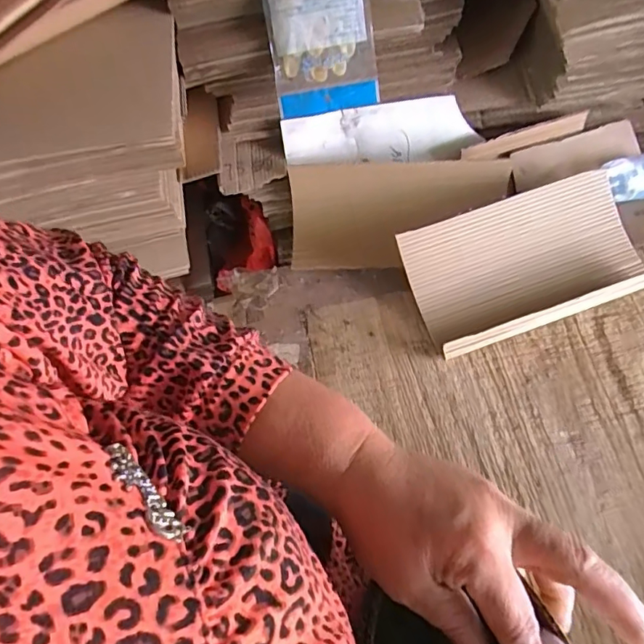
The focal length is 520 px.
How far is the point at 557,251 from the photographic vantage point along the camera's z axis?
0.77m

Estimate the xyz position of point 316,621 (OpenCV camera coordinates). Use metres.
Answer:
(-0.002, 0.117, 0.205)

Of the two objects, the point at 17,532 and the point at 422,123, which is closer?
the point at 17,532

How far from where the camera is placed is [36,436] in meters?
0.16

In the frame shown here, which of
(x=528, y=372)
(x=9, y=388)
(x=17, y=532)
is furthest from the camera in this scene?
(x=528, y=372)

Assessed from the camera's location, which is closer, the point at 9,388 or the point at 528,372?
the point at 9,388

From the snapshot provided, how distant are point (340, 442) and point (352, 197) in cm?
60.2

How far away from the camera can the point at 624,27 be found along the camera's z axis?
0.66m

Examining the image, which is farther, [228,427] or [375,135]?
[375,135]

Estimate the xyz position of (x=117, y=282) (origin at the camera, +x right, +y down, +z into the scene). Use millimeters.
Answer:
(-127, -25, 315)

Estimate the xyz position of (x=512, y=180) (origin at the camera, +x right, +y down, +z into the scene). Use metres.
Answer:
(0.284, -0.212, 0.785)

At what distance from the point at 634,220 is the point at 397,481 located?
0.71m

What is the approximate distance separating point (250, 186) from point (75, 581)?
722 millimetres

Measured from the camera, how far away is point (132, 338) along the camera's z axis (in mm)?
303

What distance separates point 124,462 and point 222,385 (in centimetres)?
12.1

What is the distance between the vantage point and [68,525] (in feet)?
0.48

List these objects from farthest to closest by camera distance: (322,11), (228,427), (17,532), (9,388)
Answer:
(322,11), (228,427), (9,388), (17,532)

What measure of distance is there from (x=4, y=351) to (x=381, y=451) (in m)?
0.19

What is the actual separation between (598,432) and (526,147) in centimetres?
42.4

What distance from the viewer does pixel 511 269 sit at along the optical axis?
2.495 ft

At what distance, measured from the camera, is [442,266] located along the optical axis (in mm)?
751

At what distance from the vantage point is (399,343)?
0.75m

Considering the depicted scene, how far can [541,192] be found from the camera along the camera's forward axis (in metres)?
0.76
